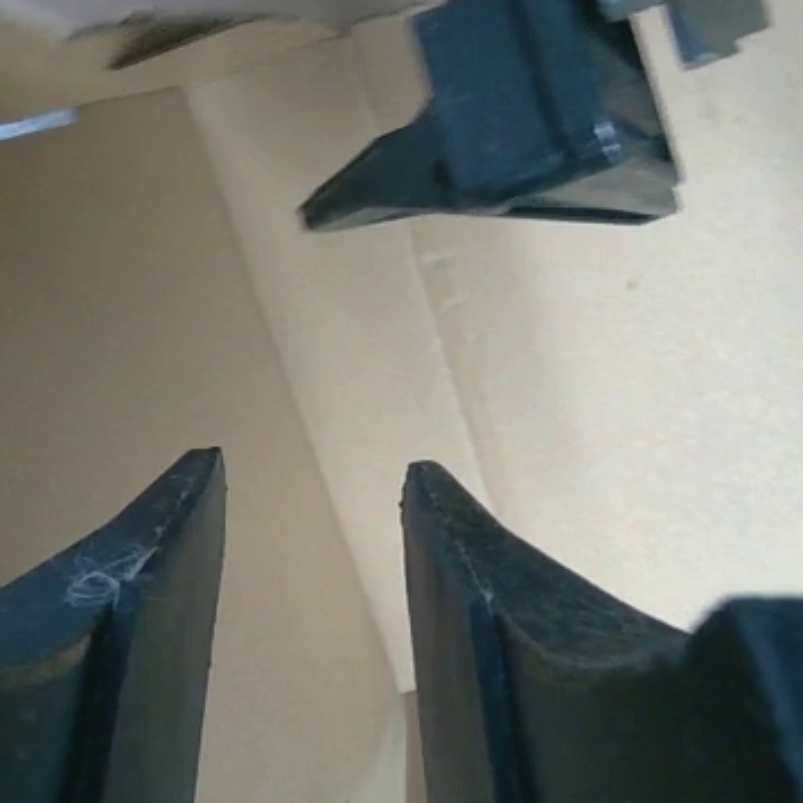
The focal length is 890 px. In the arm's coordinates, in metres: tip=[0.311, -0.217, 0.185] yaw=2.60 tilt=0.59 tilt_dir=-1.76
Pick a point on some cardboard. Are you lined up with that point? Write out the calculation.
Cardboard: at (759, 391)
Where the gripper would land: (421, 253)
Gap right in the picture ≈ 0.116 m
Gap up in the picture ≈ -0.040 m
Picture right, in the arm's axes = (cos(yaw), sin(yaw)) = (cos(2.60), sin(2.60)) = (-0.857, 0.516)
Picture up, in the arm's axes = (-sin(yaw), cos(yaw)) = (-0.516, -0.857)
Move = gap right · picture right + gap up · picture up = 0.116 · (-0.857, 0.516) + (-0.040) · (-0.516, -0.857) = (-0.079, 0.094) m
Goal = tip + move = (0.311, -0.217) + (-0.079, 0.094) = (0.232, -0.123) m
Length of the move = √((-0.079)² + 0.094²) = 0.123 m
Lined up (within 0.02 m)? 0.123 ≥ 0.02, so no
